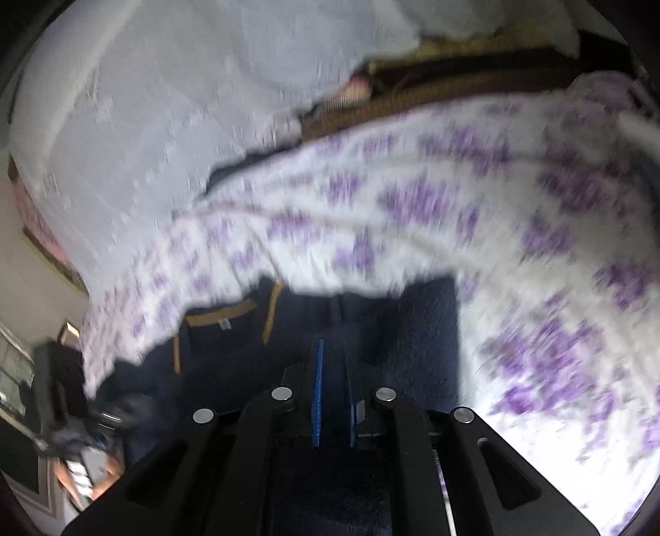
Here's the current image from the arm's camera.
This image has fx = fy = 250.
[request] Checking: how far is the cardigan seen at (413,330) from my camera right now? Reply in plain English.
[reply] The camera sees the cardigan seen at (413,330) at a depth of 13.7cm.
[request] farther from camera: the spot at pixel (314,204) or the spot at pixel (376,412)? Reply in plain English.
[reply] For the spot at pixel (314,204) versus the spot at pixel (376,412), the deeper object is the spot at pixel (314,204).
